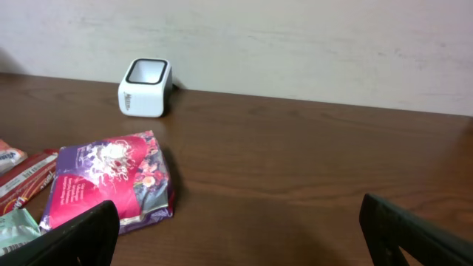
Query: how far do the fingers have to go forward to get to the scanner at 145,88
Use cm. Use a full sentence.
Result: Moving straight along its axis, the tool tip reaches the level of the scanner at 145,88 after 37.8 cm.
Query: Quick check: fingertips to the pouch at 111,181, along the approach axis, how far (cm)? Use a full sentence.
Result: Along the tool axis, the pouch at 111,181 sits beyond the tool tip by 13.1 cm.
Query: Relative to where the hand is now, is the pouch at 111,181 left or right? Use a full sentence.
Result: Relative to the end effector, the pouch at 111,181 falls on the left.
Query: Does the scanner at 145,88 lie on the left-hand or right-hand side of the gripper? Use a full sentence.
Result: The scanner at 145,88 lies to the gripper's left.
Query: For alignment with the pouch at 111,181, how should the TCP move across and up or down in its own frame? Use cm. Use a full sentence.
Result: The sideways and vertical offset from the gripper's axis to the pouch at 111,181 is 12.8 cm to the left and 7.8 cm down.
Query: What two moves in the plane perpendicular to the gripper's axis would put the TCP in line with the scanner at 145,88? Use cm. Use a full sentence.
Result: The alignment correction needed for the scanner at 145,88 in the gripper frame is 17.2 cm to the left and 4.3 cm down.
